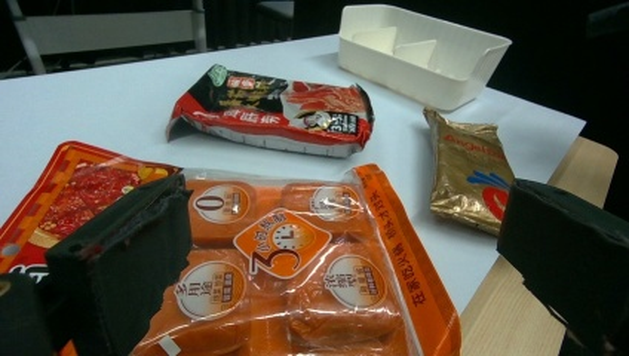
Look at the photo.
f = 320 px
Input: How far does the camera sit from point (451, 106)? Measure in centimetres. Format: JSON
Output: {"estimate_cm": 44.8}
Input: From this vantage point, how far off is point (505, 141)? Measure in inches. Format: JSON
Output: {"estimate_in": 16.0}
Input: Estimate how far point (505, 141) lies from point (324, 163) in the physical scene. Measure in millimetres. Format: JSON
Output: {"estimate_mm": 253}
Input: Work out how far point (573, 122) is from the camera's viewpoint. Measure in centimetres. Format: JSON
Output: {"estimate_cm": 49.5}
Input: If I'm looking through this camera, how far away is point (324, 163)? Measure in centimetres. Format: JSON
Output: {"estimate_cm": 31.4}
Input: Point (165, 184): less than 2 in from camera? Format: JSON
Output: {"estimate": false}
